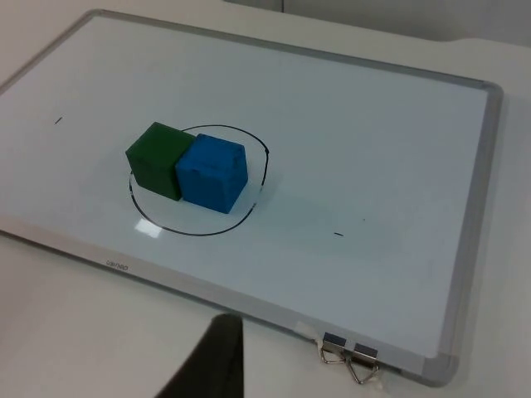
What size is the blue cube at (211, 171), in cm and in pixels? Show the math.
Real size ≈ 6.6 cm
Opposite edges: (200, 205), (222, 139)
Apparent size = √((222 - 200)² + (205 - 139)²) = 70 px
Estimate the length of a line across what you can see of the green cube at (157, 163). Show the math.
Real size ≈ 6.4 cm
Opposite edges: (148, 189), (170, 128)
Apparent size = √((170 - 148)² + (189 - 128)²) = 65 px
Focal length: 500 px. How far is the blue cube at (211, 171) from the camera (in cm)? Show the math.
Depth = focal length · real size / apparent size = 500 · 6.6 / 70 = 47.1 cm
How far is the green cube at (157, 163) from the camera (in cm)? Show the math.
Depth = focal length · real size / apparent size = 500 · 6.4 / 65 = 49.2 cm
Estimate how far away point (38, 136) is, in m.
0.574
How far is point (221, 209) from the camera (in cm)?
47.9
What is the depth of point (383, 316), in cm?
40.7
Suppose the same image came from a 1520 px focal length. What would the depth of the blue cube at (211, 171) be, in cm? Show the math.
Depth = focal length · real size / apparent size = 1520 · 6.6 / 70 = 143.3 cm
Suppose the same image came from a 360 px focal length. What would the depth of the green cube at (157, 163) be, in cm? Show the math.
Depth = focal length · real size / apparent size = 360 · 6.4 / 65 = 35.4 cm
